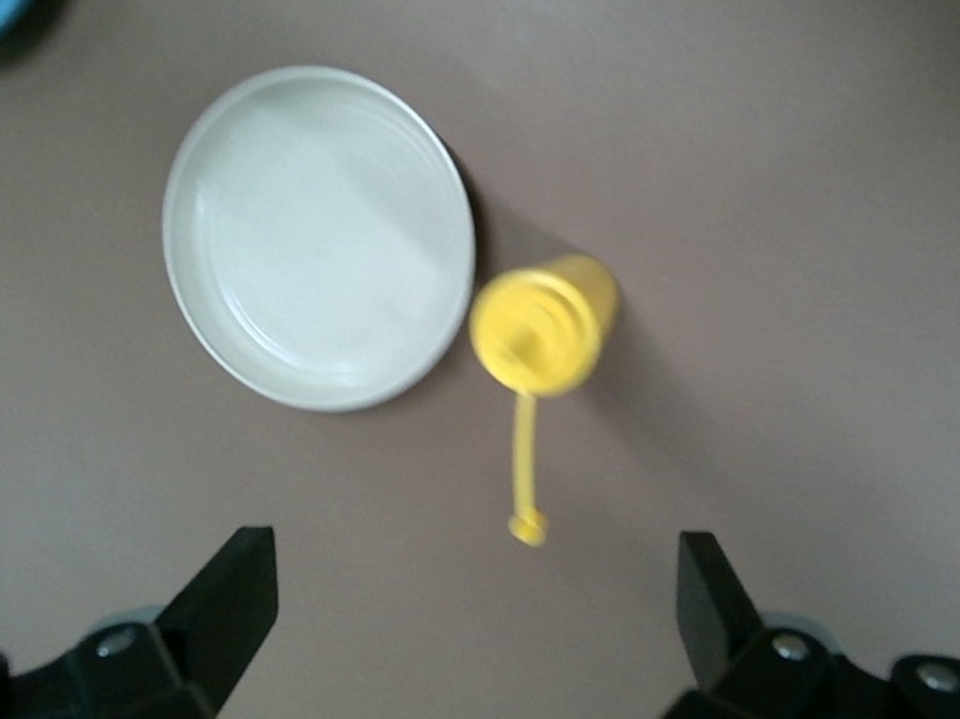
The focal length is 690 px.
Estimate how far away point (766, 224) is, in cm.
37.2
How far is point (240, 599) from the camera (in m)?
0.131
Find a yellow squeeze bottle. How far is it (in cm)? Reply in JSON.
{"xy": [542, 319], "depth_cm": 25.0}
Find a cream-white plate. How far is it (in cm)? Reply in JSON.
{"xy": [317, 222], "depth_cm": 41.8}
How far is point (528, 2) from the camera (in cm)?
38.3
